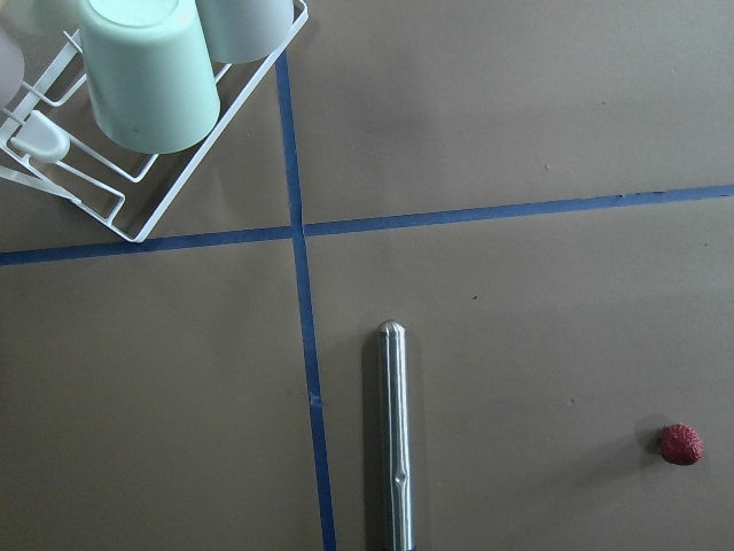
Please report the distance between the lens and the spot at column 7, row 185.
Options: 407 mm | 584 mm | 839 mm | 283 mm
Answer: 407 mm
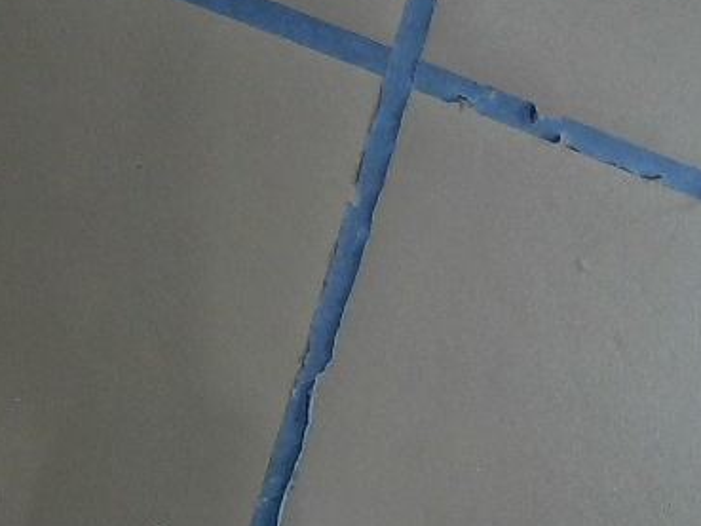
Please report the distance between the lens and the spot at column 671, row 10.
Options: 153 mm | 319 mm
Answer: 319 mm
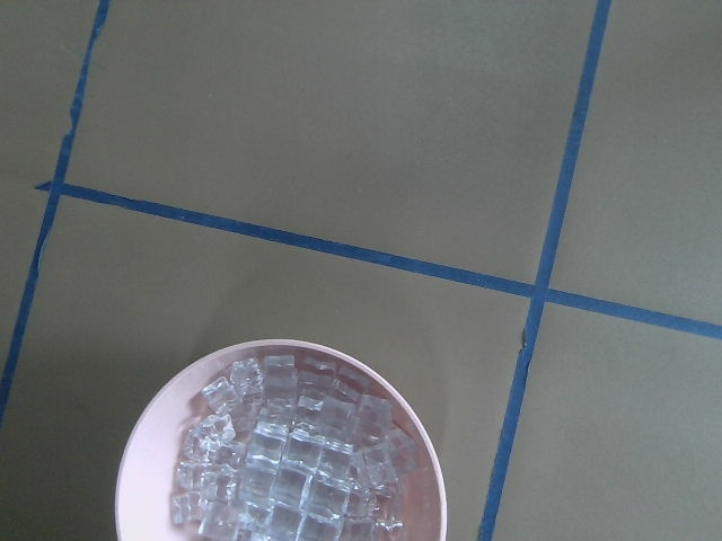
Please report the distance between the lens and the ice at pixel column 291, row 451.
Options: 176 mm | 353 mm | 708 mm | 1418 mm
Answer: 353 mm
